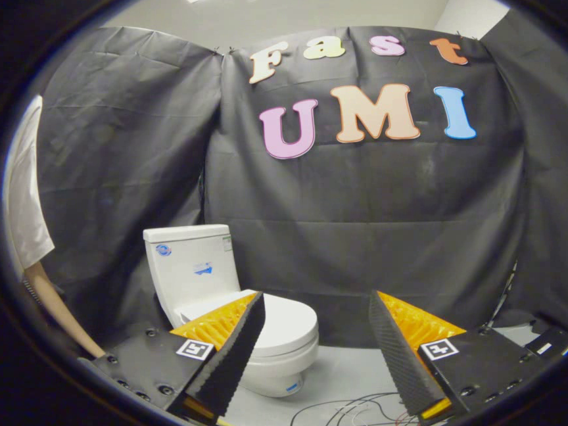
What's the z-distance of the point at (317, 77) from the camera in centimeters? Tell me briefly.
The estimated depth of the point at (317, 77) from the camera is 78.7 cm.

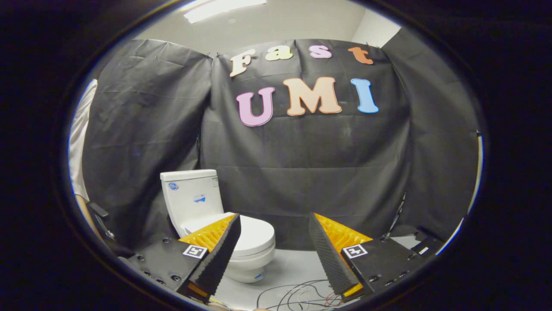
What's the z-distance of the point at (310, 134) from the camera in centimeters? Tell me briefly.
The estimated depth of the point at (310, 134) from the camera is 78.9 cm.

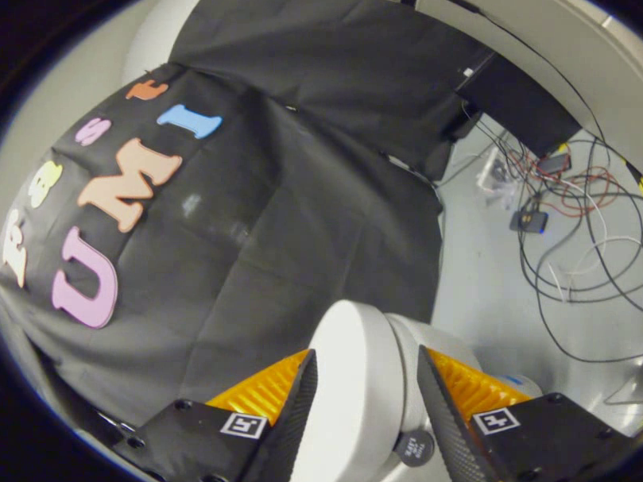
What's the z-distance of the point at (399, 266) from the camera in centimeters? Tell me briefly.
The estimated depth of the point at (399, 266) from the camera is 80.5 cm.

